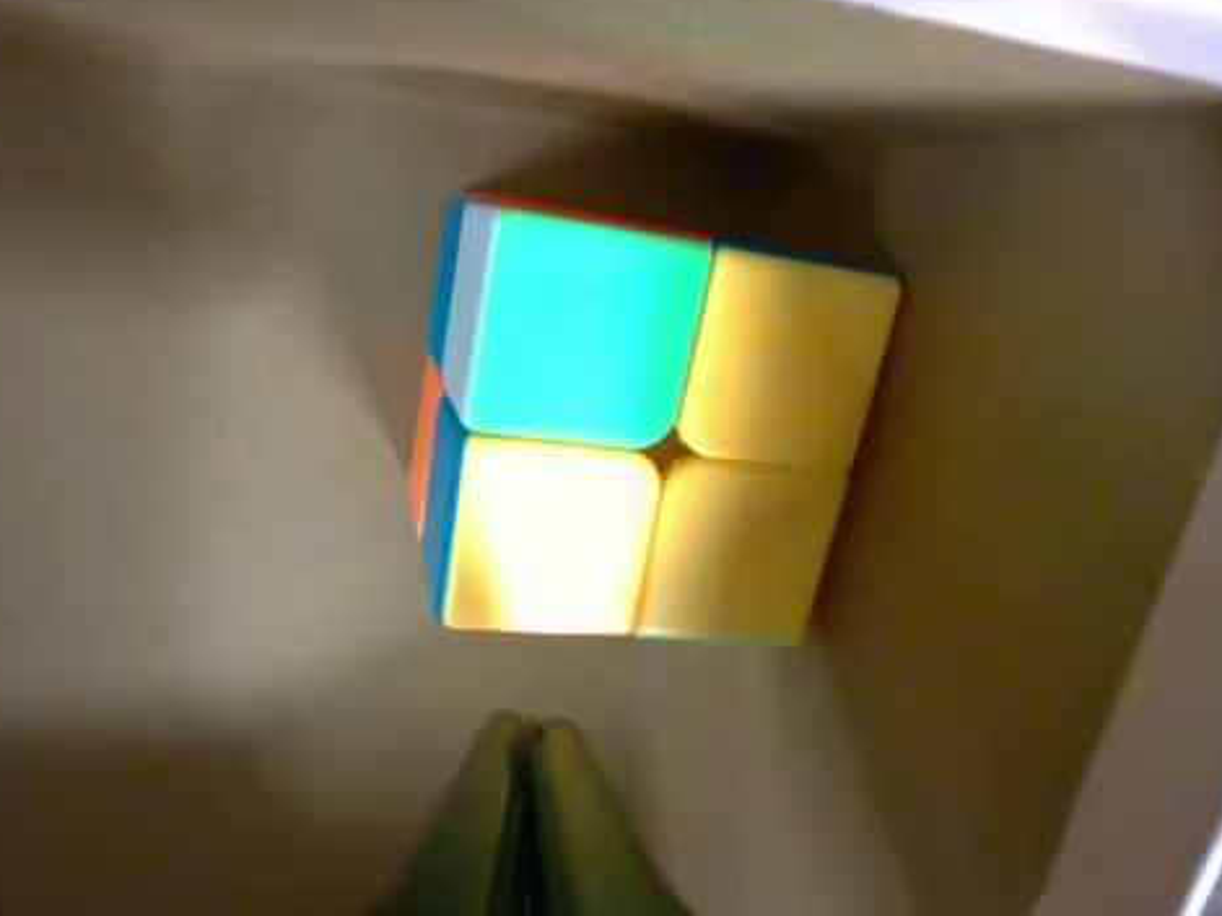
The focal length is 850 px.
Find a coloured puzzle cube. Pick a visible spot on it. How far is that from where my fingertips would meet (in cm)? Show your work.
Where the fingertips would meet: at (532, 755), depth ≈ 9.5 cm
Coloured puzzle cube: at (655, 356), depth ≈ 9.9 cm
Ahead = object depth - fingertip depth = 9.9 - 9.5 = 0.4 cm
Right of the fingertips ≈ 1.4 cm
Down from the fingertips ≈ -4.5 cm
Straight-line distance = sqrt(ahead^2 + right^2 + down^2) = sqrt(0.4^2 + 1.4^2 + (-4.5)^2) = 4.7 cm
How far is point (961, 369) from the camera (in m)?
0.096
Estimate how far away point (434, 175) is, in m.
0.130
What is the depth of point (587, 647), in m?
0.159
